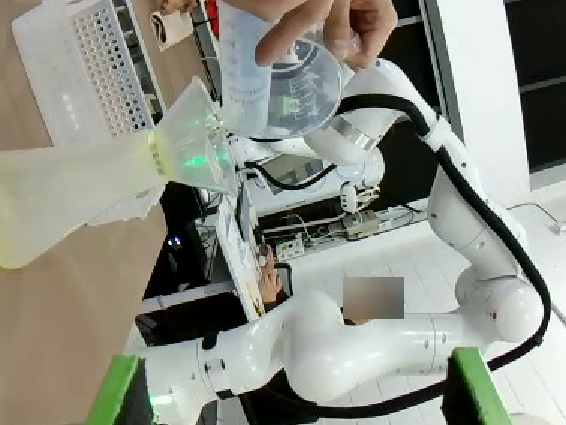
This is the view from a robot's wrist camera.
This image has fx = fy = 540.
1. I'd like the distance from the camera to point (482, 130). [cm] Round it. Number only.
465
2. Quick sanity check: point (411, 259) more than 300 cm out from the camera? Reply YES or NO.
YES
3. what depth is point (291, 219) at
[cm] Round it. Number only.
515
